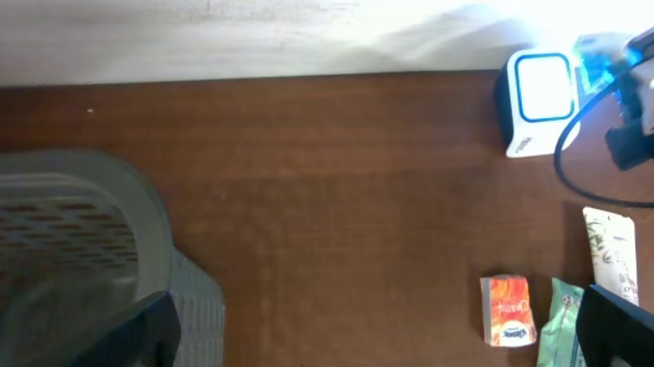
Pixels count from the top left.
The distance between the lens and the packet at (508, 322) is 45.9 centimetres.
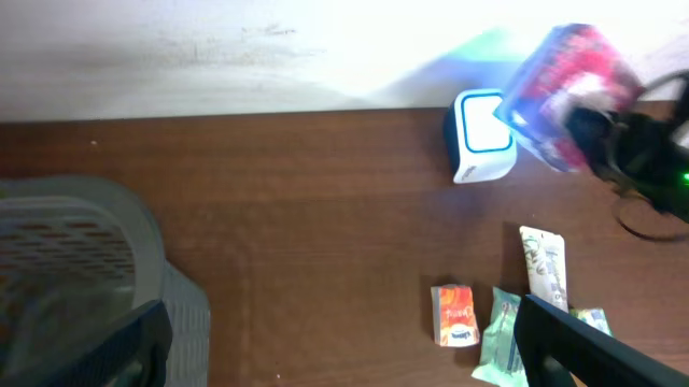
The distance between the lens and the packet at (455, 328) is 45.8 centimetres.
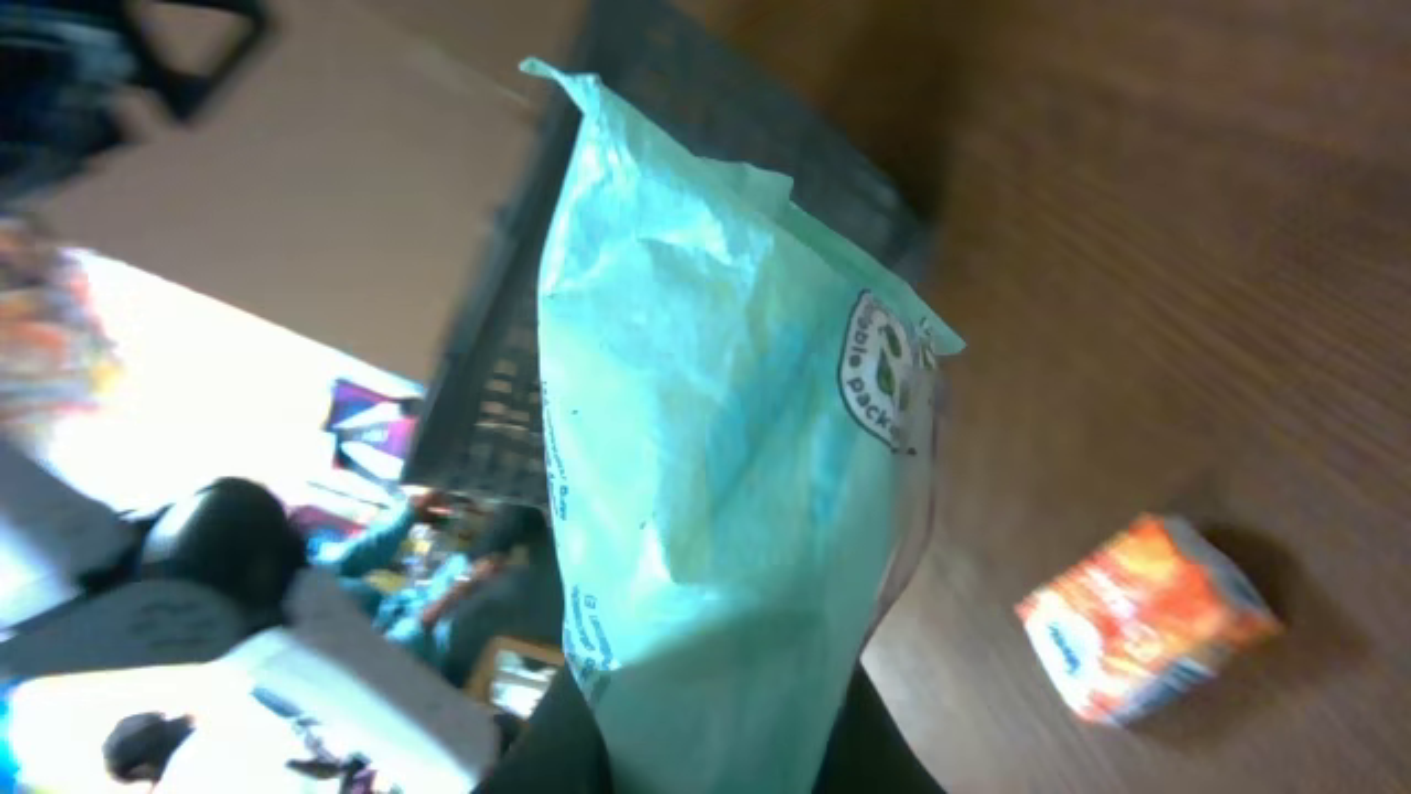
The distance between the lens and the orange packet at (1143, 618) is 26.6 centimetres.
